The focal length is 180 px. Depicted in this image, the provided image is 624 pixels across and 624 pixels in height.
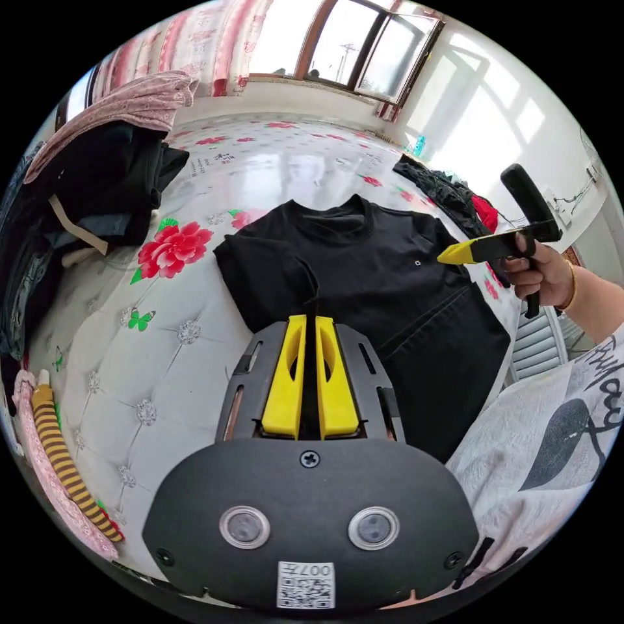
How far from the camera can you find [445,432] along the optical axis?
0.724 feet

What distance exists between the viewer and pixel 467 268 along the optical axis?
467mm

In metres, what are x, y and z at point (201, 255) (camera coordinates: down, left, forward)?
(-0.117, 0.209, 0.288)

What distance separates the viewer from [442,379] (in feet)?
0.857

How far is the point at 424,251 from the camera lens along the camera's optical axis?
390mm

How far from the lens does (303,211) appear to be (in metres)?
0.373

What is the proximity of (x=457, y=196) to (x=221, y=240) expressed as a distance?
3.833ft

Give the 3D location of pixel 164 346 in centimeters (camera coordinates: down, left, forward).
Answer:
(4.1, 22.0, 21.3)

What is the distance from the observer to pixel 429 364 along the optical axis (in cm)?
26.9

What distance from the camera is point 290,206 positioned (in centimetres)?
34.5

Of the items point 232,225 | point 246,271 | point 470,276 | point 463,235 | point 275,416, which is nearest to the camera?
point 275,416

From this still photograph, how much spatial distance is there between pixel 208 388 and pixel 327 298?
213mm

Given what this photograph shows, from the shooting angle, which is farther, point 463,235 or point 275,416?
point 463,235

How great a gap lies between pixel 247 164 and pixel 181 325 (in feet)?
2.019

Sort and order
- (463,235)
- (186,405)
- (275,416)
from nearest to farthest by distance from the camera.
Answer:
1. (275,416)
2. (186,405)
3. (463,235)

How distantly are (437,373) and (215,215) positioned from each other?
1.801ft

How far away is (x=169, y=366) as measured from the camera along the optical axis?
20.4 cm

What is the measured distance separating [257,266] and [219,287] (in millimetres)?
72

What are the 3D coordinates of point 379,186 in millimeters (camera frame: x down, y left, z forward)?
(-512, -254, 578)

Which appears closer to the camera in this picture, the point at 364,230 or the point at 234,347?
the point at 234,347

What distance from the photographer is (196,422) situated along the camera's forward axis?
184 millimetres

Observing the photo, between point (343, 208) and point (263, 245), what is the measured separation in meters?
0.266

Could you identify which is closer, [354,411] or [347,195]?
[354,411]
